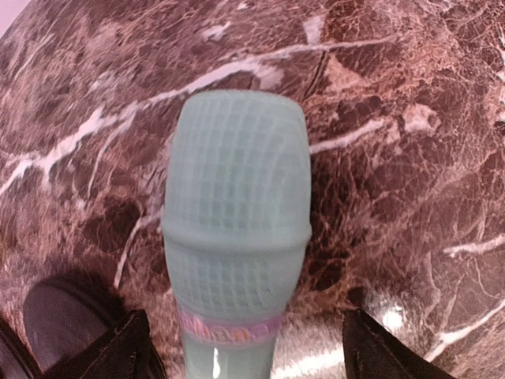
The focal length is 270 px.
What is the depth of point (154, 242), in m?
0.115
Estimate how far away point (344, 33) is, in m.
0.093
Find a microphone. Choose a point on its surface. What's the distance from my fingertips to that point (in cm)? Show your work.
Where the fingertips would meet: at (246, 327), depth ~ 9.4 cm
Microphone: at (235, 224), depth ~ 6.7 cm
Ahead = object depth - fingertip depth = 6.7 - 9.4 = -2.7 cm
Right of the fingertips ~ -0.3 cm
Down from the fingertips ~ -4.3 cm
Straight-line distance = sqrt(ahead**2 + right**2 + down**2) = sqrt((-2.7)**2 + (-0.3)**2 + (-4.3)**2) = 5.1 cm
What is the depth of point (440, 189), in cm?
9.0
